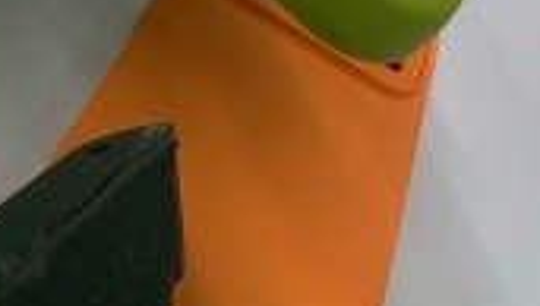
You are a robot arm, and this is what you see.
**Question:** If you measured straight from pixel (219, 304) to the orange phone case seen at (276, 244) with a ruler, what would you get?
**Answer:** 1.8 cm.

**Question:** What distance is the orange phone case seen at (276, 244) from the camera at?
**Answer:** 15.1 cm.

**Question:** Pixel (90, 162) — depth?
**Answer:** 7.9 cm.

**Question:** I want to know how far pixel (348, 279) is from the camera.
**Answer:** 15.5 cm.

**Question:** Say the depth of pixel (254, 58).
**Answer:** 16.8 cm.

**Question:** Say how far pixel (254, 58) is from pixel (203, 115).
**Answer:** 2.2 cm.

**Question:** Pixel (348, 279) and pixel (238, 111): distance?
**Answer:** 4.5 cm.

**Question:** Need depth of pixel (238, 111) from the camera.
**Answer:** 16.1 cm.

